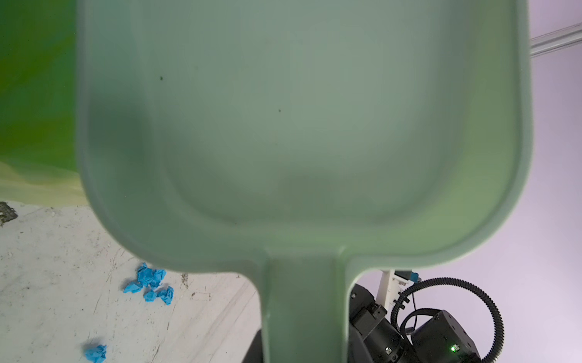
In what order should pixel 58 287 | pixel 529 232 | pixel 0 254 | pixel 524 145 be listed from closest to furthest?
pixel 524 145, pixel 0 254, pixel 58 287, pixel 529 232

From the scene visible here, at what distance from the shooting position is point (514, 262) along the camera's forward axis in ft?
1.947

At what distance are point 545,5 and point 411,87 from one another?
2.529 feet

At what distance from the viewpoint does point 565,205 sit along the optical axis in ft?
1.858

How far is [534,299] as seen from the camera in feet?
1.862

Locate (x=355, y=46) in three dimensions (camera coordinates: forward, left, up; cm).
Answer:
(9.6, -2.4, 4.6)

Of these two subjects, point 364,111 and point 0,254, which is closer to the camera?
point 364,111

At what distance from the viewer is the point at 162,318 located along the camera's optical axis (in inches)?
16.37

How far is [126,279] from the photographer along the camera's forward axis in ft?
1.253

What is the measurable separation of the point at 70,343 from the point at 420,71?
0.427 meters

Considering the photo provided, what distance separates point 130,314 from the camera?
1.234 ft

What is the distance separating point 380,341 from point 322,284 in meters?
0.349

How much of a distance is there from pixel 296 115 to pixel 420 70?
1.87 inches

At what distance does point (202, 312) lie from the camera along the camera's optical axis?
488mm

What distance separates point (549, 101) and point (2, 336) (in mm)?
1027

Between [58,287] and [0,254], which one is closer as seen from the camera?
[0,254]

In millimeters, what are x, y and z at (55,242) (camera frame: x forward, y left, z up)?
(320, 273, -68)

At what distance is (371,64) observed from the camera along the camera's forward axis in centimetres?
9.6

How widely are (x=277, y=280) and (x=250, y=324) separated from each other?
0.615m

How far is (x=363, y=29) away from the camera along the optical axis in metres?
0.095

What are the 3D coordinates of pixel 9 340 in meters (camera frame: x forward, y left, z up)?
(0.269, 0.277, -0.149)

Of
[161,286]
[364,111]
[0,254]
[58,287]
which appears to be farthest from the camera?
[161,286]
